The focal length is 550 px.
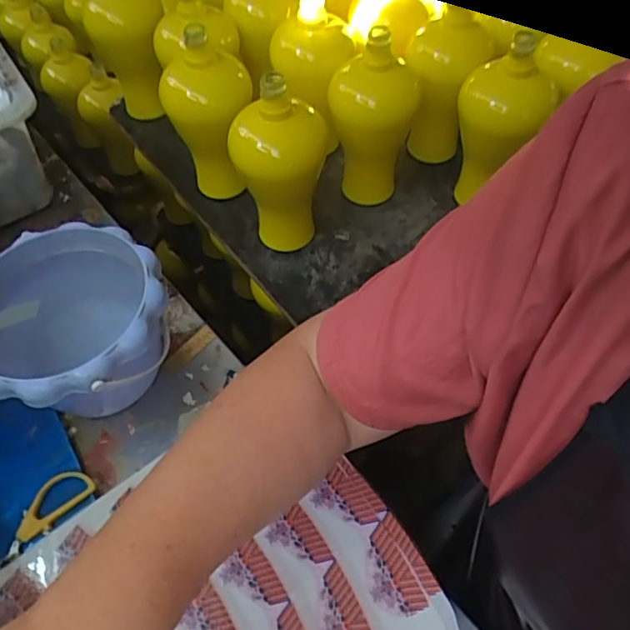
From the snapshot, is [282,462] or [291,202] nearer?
[282,462]

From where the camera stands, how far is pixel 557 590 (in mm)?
275

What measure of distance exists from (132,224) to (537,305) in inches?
42.66

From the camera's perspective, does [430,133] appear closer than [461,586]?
No

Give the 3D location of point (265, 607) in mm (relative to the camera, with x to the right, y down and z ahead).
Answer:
(-36, 213, 404)

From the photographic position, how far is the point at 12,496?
45.2 centimetres

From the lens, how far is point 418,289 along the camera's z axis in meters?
0.301

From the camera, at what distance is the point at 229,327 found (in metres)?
1.006

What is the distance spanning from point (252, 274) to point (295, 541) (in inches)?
13.32

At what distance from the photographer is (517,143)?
24.43 inches

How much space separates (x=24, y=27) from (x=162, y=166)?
0.667 meters

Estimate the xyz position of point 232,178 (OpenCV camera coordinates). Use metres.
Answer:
(-0.104, -0.172, 0.702)

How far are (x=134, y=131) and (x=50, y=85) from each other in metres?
0.404

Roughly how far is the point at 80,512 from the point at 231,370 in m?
0.168

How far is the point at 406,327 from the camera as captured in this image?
30.4 cm

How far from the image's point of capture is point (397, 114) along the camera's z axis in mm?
634

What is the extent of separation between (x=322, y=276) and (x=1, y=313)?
13.46 inches

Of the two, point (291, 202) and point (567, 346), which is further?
point (291, 202)

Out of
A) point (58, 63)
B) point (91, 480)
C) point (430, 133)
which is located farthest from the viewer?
point (58, 63)

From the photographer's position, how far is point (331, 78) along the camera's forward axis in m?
0.652

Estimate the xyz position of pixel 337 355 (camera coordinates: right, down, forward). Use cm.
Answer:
(1.4, 2.4, 33.3)

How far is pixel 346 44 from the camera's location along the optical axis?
72.9cm

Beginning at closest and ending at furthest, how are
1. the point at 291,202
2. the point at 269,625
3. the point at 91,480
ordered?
the point at 269,625 → the point at 91,480 → the point at 291,202
